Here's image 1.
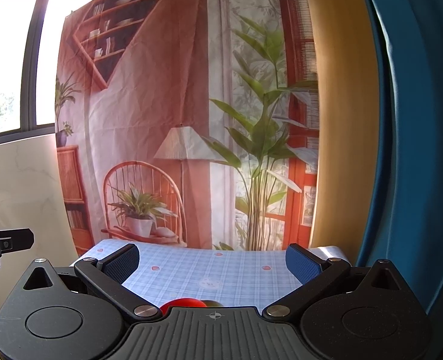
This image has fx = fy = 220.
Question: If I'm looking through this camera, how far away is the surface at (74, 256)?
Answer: 115.4cm.

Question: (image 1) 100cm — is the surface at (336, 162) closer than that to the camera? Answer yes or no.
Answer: Yes.

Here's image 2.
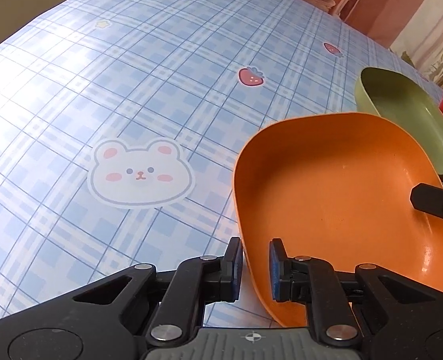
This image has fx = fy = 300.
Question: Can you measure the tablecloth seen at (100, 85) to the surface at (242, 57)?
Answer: 13.6cm.

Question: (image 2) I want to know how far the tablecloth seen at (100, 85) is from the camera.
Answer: 21.2cm.

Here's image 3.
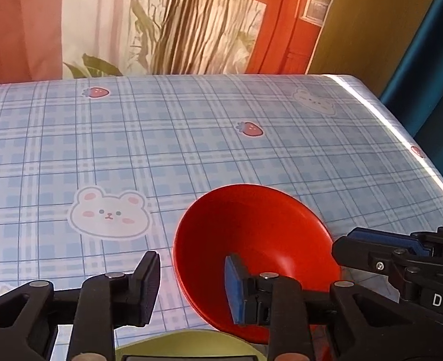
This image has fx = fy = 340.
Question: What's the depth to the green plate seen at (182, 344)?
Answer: 16.7cm.

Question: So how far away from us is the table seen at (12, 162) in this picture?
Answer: 26.7cm.

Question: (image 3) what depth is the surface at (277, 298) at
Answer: 8.8cm.

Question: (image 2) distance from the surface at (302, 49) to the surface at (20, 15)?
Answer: 93.9cm.

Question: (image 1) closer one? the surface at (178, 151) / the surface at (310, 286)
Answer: The surface at (310, 286).

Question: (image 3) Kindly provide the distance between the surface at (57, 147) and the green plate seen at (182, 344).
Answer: 21.3cm.

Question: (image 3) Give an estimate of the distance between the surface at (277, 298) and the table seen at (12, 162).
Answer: 27.1cm.

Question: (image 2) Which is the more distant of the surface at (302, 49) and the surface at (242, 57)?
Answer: The surface at (302, 49).

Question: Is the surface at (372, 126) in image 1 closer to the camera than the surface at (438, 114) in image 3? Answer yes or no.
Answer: No.

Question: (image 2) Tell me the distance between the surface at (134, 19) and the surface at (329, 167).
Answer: 23.8cm.

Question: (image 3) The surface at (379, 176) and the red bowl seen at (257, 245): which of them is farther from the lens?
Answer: The surface at (379, 176).

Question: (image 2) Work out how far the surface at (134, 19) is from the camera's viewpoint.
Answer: 26.8cm.

